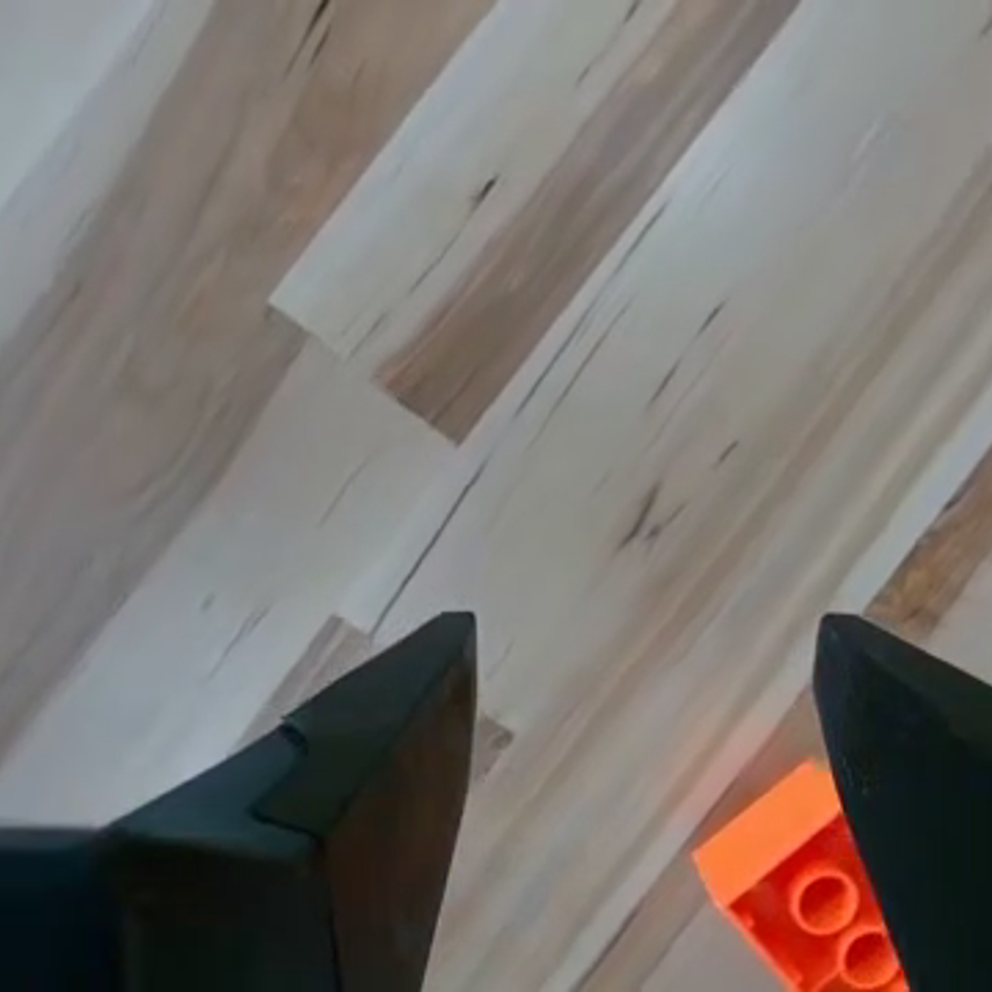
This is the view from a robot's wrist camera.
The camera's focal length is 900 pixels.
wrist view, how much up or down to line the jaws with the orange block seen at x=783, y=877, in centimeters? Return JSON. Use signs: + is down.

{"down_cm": 7.1}

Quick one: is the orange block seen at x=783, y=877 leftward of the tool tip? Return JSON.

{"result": false}

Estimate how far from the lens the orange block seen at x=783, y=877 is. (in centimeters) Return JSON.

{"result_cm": 17.2}

